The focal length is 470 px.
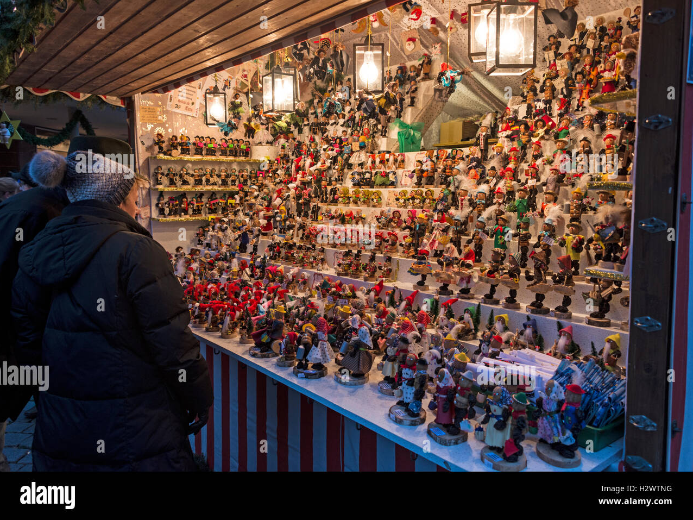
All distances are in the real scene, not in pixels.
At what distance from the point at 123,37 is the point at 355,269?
2783 millimetres

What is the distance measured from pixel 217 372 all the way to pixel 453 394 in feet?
7.13

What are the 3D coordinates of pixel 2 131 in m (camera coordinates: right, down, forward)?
(-4.24, -1.58, 5.84)

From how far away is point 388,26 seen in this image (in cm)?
831

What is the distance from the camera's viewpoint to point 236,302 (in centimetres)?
376

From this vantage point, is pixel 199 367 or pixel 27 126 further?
pixel 27 126

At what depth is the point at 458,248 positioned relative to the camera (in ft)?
14.0

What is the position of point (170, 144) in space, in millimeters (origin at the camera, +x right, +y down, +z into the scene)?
(-3215, -2117, 8684)

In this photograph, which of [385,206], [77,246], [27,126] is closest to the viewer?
[77,246]

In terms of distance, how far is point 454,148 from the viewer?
6.84 m

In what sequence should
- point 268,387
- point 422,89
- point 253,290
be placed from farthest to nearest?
point 422,89 > point 253,290 > point 268,387

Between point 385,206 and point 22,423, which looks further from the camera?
point 385,206

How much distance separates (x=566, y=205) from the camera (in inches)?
154

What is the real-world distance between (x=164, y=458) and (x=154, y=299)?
598 millimetres

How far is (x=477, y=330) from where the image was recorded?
11.2ft

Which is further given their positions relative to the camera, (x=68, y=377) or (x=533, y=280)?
(x=533, y=280)

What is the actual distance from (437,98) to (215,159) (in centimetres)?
434

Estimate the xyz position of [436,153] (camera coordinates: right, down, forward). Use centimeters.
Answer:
(112, -132, 588)

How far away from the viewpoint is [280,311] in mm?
3138

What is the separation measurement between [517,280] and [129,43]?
3.62m

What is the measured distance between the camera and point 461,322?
3.20m

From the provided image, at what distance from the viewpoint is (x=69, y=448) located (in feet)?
5.50

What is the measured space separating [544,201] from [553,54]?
2.11 m
